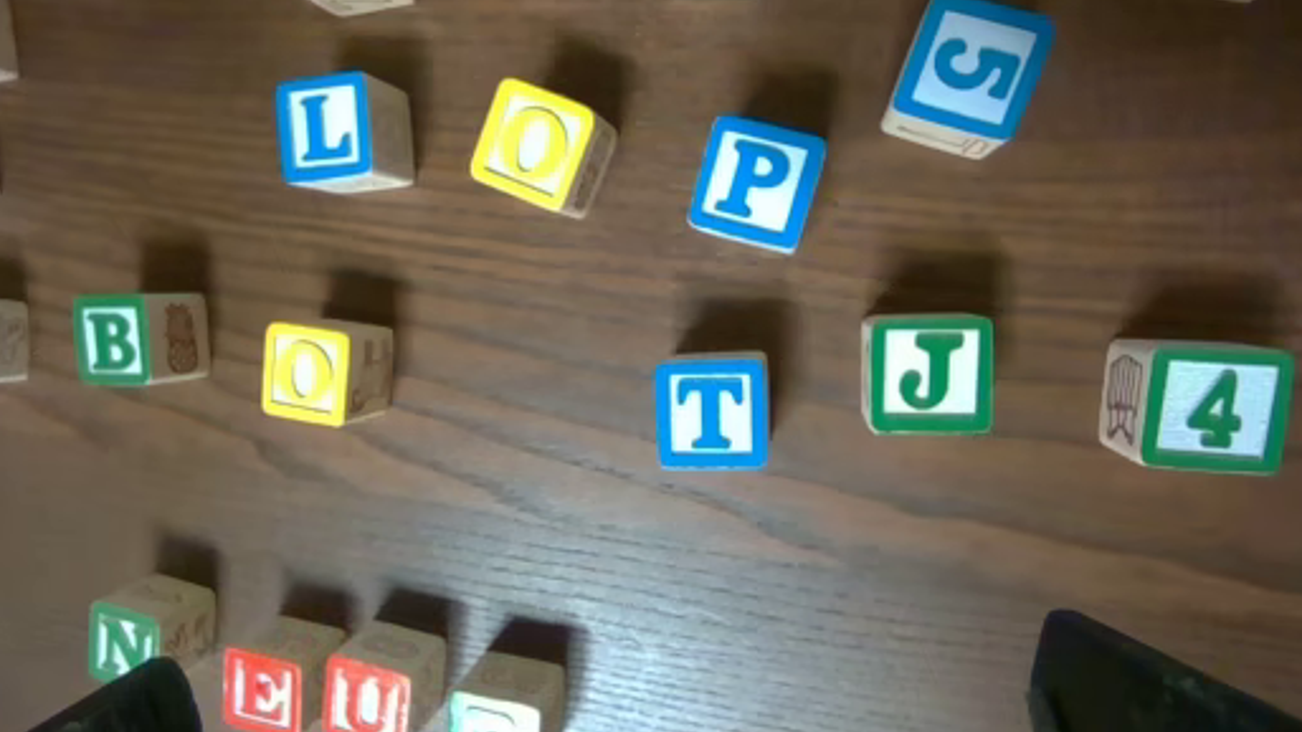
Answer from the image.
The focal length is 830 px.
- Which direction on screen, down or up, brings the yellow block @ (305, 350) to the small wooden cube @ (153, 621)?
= down
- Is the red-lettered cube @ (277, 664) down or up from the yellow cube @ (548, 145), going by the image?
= down
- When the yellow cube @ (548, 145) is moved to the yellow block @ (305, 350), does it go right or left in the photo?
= left
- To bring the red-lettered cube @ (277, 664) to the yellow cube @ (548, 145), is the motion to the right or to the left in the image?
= right
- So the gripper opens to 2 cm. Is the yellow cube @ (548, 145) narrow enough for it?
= no
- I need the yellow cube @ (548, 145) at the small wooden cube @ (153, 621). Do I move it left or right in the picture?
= left
